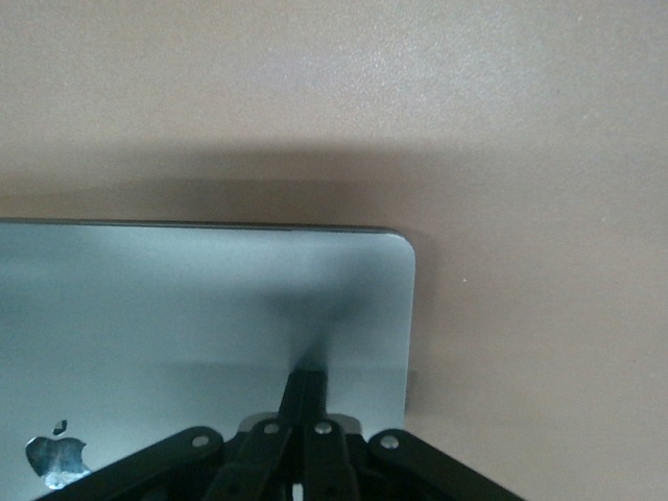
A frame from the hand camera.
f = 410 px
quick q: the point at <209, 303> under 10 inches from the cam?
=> Yes
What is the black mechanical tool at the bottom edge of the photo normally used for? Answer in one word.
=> Gripping
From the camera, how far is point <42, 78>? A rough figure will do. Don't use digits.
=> Six inches
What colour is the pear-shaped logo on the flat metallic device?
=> The logo is an apple, and it's shiny silver.
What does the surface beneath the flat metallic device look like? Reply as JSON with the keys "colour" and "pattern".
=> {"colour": "tan", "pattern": "plain"}
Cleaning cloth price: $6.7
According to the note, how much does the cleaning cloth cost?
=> $6.7
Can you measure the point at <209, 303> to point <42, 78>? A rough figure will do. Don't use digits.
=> Four inches
